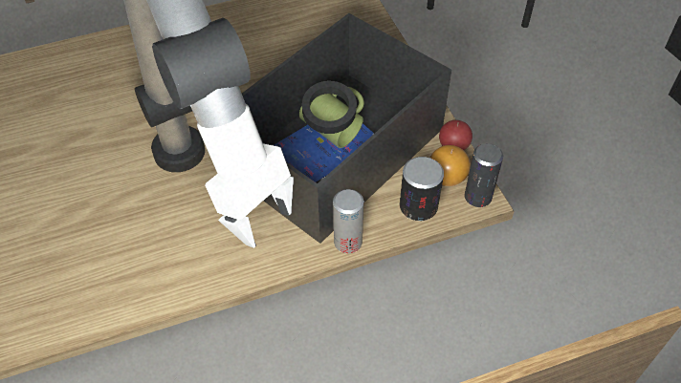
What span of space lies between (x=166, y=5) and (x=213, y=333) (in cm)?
140.2

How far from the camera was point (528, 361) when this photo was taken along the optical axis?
960 millimetres

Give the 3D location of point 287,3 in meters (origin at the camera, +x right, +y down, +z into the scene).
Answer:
(-0.131, -0.466, 1.778)

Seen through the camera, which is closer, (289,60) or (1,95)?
(289,60)

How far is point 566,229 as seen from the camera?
2277 mm

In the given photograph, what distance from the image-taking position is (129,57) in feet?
5.46

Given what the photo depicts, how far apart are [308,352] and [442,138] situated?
85.5cm

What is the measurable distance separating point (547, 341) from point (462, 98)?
958mm

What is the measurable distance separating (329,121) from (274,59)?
372mm

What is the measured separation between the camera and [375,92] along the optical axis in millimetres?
1585

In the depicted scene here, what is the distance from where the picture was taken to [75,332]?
1240 mm

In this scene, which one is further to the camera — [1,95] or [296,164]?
[1,95]

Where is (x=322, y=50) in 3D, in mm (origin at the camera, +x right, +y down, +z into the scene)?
(-36, -290, 1477)

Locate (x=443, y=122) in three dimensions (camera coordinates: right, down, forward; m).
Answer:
(0.213, -0.143, 1.504)

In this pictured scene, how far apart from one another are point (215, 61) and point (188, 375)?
1381 millimetres

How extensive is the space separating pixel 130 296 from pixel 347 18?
2.295 feet

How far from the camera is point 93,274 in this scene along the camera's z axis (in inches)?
51.61

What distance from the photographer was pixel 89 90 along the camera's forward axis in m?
1.60

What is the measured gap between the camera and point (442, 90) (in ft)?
4.61

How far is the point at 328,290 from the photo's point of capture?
2.15 meters
